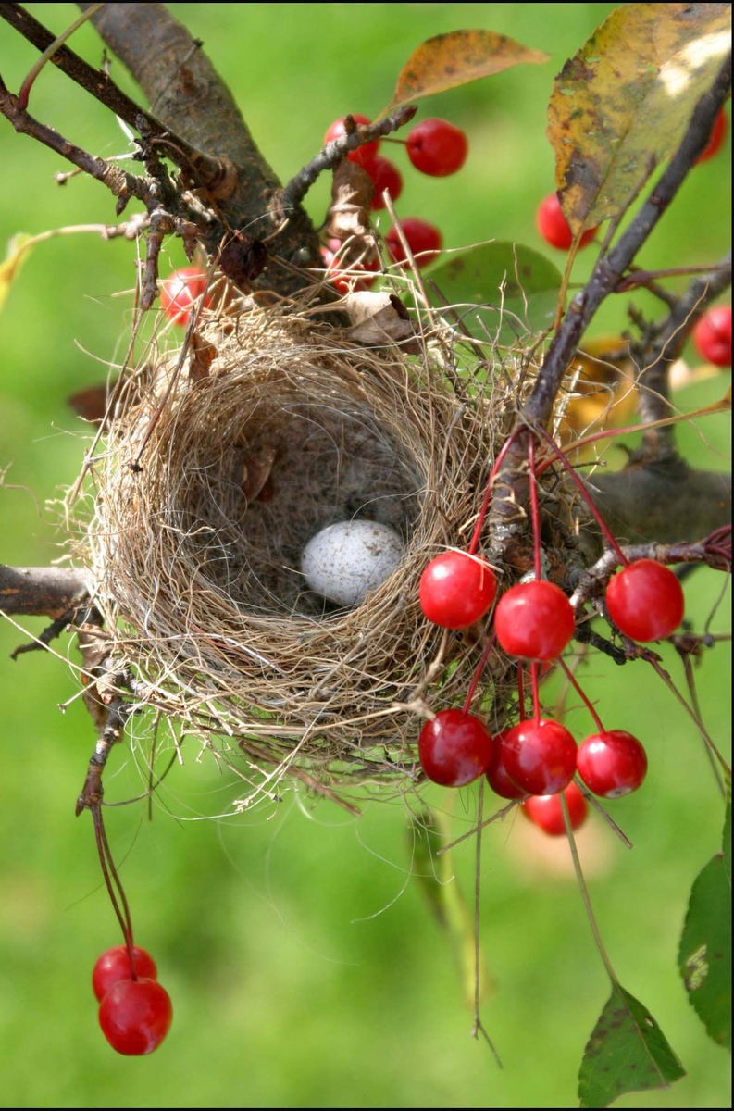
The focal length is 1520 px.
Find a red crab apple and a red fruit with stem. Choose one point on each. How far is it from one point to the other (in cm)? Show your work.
Red crab apple: at (454, 748), depth ≈ 25.7 cm
Red fruit with stem: at (645, 600), depth ≈ 23.9 cm
Difference in the image plane ≈ 3.9 cm
Depth difference = 25.7 - 23.9 = 1.8 cm
Distance = √(difference in the image plane² + depth difference²) = √(3.9² + 1.8²) = 4.3 cm
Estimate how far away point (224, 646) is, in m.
0.33
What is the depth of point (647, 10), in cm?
25.4
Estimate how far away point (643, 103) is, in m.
0.25
